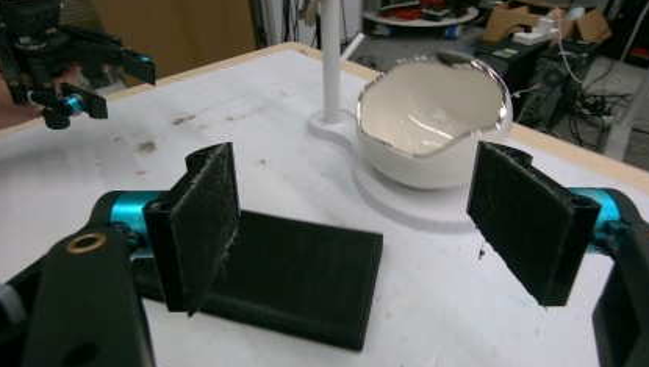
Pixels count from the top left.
(1) Along the viewing direction, how far away is the case at (301, 277)?
Solution: About 24.6 centimetres
(2) Does the surface at (232, 133) appear closer to the camera than the bowl at (432, 125) in this picture? True or false?
Solution: False
(3) Quick one: depth of the surface at (371, 21)?
Solution: About 276.4 centimetres
(4) Who is nearer to the camera, the surface at (69, 39) or the surface at (344, 260)?
Solution: The surface at (344, 260)
(5) what is distance of the surface at (238, 22) to the camera
Solution: About 182.7 centimetres
(6) Depth estimate for the surface at (605, 36), please.
Solution: About 205.2 centimetres
(7) Find the distance between the case at (301, 277) and the bowl at (432, 125).
Solution: About 20.7 centimetres
